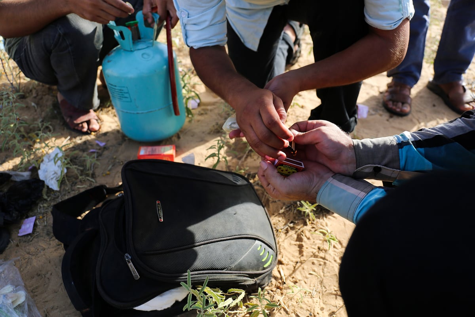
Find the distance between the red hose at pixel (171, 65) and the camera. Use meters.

Approximately 1.303 m

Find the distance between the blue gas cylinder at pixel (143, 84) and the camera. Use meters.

Approximately 1.314 m

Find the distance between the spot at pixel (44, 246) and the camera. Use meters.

Approximately 1.163 m

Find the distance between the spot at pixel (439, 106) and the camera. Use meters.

Approximately 1.656 m

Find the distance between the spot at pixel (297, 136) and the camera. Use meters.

Approximately 1.025 m

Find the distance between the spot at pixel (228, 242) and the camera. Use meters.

Approximately 1.014 m

